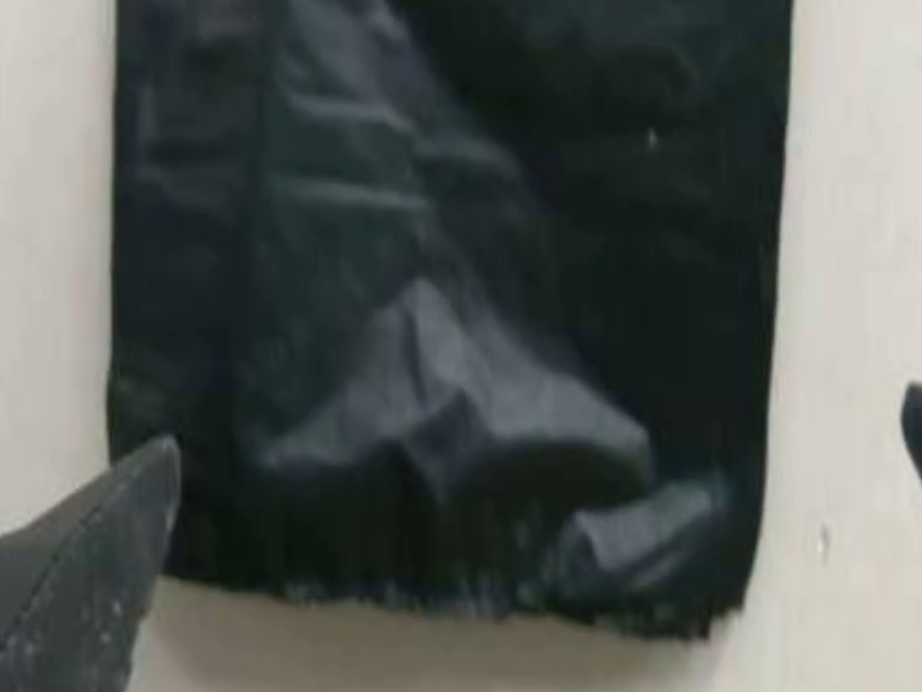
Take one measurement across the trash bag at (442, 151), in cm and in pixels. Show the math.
Actual size ≈ 29.6 cm
Opposite edges: (116, 140), (781, 163)
Size in the image = √((781 - 116)² + (163 - 140)²) = 665 px
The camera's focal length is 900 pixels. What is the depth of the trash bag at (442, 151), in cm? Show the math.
Depth = focal length · actual size / size in the image = 900 · 29.6 / 665 = 40.1 cm
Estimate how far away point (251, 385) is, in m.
0.384
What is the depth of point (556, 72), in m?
0.382
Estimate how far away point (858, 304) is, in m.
0.406
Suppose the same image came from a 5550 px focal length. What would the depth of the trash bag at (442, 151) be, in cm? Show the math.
Depth = focal length · actual size / size in the image = 5550 · 29.6 / 665 = 247.0 cm
